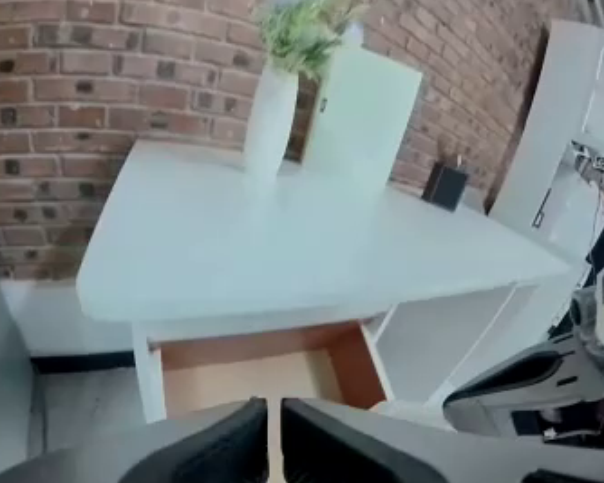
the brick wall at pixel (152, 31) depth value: 47.7 cm
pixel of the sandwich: not found
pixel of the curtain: not in frame
